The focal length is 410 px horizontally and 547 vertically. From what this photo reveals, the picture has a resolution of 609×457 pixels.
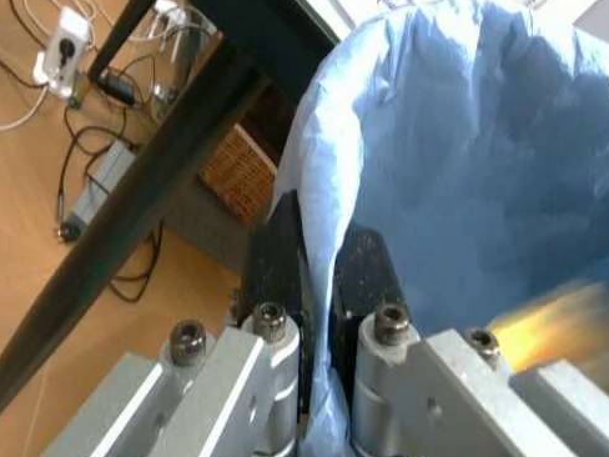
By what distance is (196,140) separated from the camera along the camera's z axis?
0.353 meters

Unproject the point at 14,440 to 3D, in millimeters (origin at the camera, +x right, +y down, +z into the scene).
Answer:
(-526, 289, 688)

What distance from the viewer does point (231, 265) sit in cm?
128.4

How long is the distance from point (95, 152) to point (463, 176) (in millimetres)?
1119

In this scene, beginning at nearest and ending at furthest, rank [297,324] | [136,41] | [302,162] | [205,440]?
[205,440]
[297,324]
[302,162]
[136,41]

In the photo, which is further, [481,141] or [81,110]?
[81,110]

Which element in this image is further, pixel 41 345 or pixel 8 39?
pixel 8 39

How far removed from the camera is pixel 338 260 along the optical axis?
0.357 ft

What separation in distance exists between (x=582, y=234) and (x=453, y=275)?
6.5 centimetres

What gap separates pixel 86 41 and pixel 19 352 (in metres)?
0.807

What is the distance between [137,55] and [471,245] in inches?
57.35

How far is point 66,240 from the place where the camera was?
35.88 inches

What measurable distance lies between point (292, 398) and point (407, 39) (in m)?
0.111

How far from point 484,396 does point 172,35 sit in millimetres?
1765

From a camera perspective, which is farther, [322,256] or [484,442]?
[322,256]

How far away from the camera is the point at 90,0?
4.414 feet

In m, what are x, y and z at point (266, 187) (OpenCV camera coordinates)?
(-0.113, -0.091, 1.201)

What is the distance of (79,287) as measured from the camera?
0.409 metres

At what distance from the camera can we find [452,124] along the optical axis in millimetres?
186

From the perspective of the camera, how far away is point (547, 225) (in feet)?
0.716

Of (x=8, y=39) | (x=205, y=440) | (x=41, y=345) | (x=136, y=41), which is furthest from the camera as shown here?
(x=136, y=41)

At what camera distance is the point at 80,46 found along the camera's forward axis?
102.8cm

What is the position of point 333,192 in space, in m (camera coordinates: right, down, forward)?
(0.008, -0.007, 0.106)
